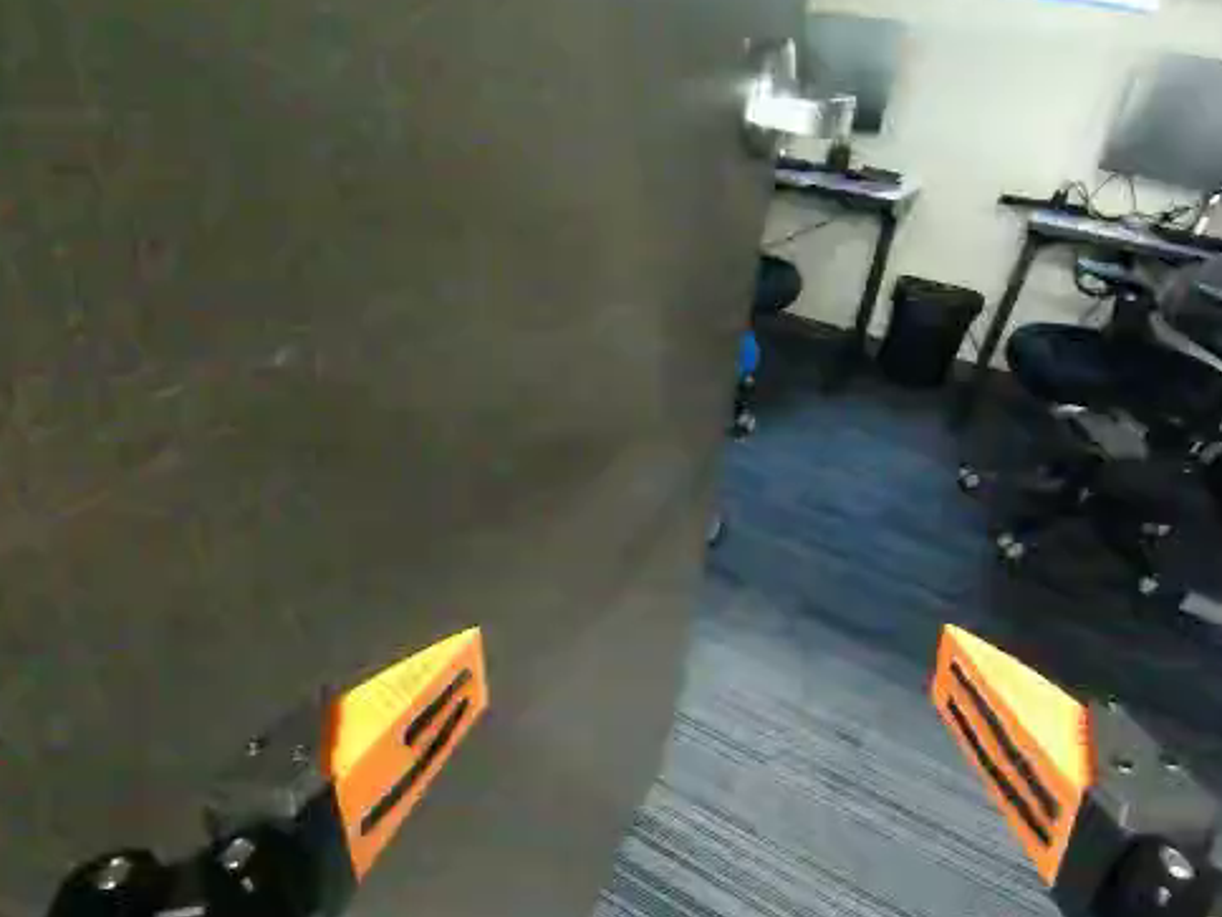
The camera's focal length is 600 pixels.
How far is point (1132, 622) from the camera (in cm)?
154.6
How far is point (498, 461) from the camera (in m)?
0.28
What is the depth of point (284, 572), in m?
0.19
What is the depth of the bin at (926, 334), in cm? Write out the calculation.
Physical span ~ 32.8 cm
Edge pixels: (887, 325), (960, 343)
Span in pixels = sqrt((960 - 887)**2 + (343 - 325)**2) = 75 px
Depth = focal length * physical span / span in pixels = 600 * 32.8 / 75 = 262.4 cm
